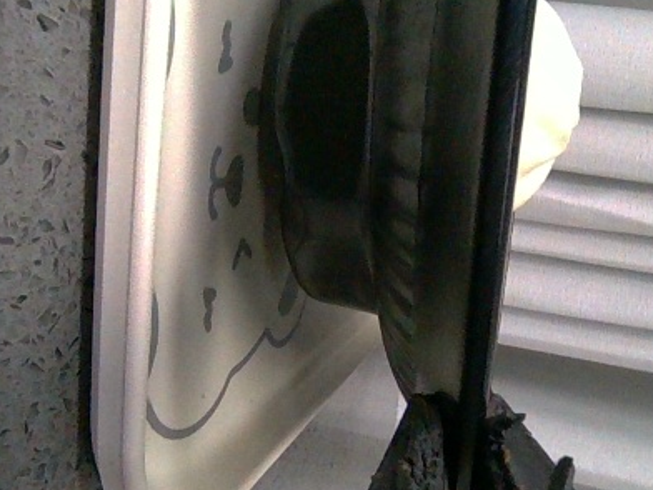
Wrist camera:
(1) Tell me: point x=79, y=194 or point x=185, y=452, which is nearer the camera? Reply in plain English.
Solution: Point x=79, y=194 is closest.
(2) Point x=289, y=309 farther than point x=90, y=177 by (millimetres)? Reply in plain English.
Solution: That's about 81 millimetres.
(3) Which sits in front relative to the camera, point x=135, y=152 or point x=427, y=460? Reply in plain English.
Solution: I'd say point x=427, y=460.
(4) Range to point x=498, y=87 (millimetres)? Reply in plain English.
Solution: Point x=498, y=87 sits about 71 millimetres away.
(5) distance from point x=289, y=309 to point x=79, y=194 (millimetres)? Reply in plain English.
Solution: ~92 millimetres
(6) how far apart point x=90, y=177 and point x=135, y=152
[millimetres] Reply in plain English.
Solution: Somewhere around 16 millimetres.
